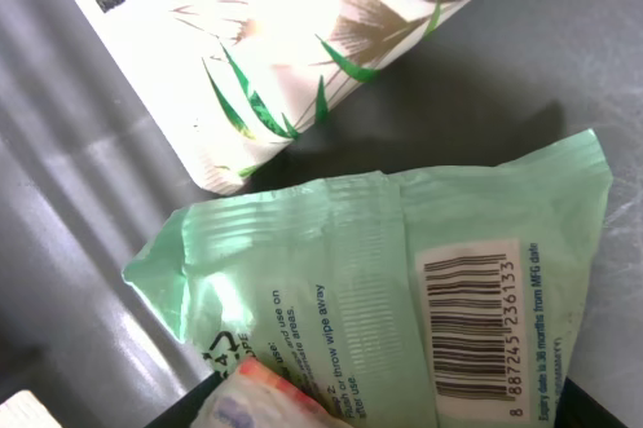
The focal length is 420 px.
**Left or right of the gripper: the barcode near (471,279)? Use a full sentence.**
To center on the barcode near (471,279), the arm must translate right.

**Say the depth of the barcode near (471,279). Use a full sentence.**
The barcode near (471,279) is at a depth of 6.2 cm.

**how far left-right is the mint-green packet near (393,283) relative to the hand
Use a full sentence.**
Taken left-right from the claw, the mint-green packet near (393,283) is located 0.3 cm right.

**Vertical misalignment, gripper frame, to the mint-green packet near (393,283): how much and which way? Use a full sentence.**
The TCP, moving up or down in the tool frame to center on the mint-green packet near (393,283), needs to go 3.7 cm up.

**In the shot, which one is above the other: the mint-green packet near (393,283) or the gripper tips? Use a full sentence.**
In the shot, the mint-green packet near (393,283) is above the gripper tips.

